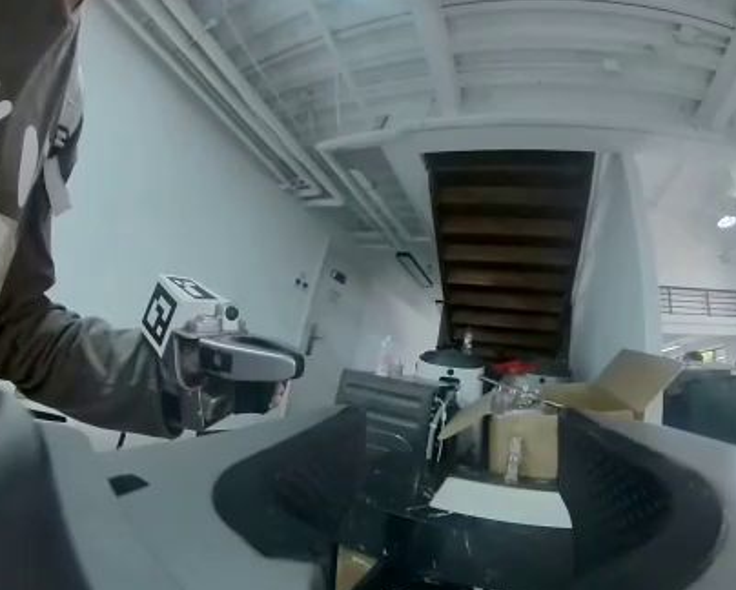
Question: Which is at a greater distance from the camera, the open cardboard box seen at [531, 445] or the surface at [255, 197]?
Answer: surface at [255, 197]

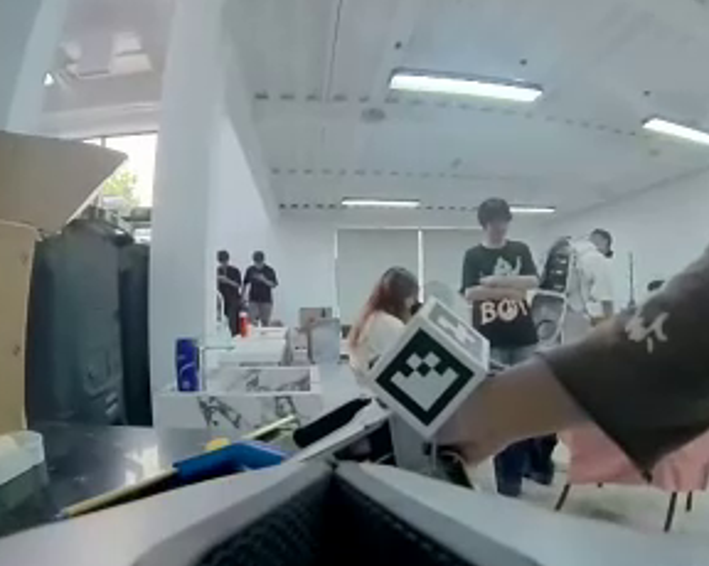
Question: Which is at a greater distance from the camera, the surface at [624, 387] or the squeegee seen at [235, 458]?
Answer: squeegee seen at [235, 458]

